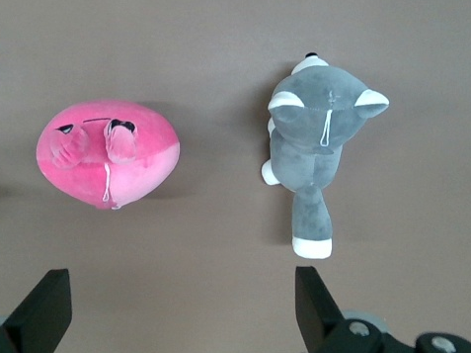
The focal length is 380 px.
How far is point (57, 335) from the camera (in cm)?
13.8
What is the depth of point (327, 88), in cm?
44.2
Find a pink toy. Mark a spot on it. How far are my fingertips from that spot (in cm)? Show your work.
Where the fingertips would meet: at (183, 274), depth ≈ 16.4 cm
Pink toy: at (106, 152), depth ≈ 44.2 cm
Forward = object depth − fingertip depth = 44.2 − 16.4 = 27.8 cm
Right of the fingertips ≈ -10.8 cm
Down from the fingertips ≈ -3.9 cm
Distance = √(forward² + right² + down²) = √(27.8² + (-10.8)² + (-3.9)²) = 30.1 cm
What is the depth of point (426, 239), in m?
0.622
